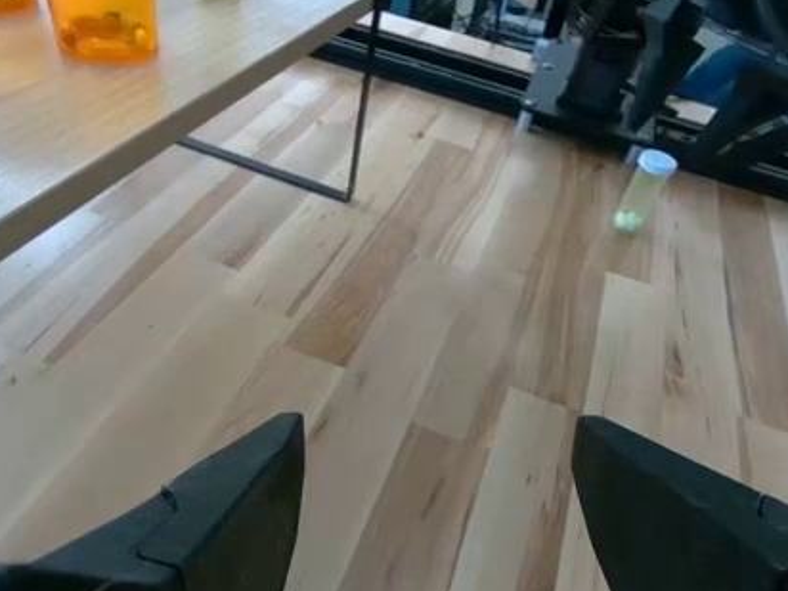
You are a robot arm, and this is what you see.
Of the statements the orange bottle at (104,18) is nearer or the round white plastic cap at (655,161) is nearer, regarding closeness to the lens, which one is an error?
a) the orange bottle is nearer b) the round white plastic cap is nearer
b
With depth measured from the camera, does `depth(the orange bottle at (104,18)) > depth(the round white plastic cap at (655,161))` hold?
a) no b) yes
a
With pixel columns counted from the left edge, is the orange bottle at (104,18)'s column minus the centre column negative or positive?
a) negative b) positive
a
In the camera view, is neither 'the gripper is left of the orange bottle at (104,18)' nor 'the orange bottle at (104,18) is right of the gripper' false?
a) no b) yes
a
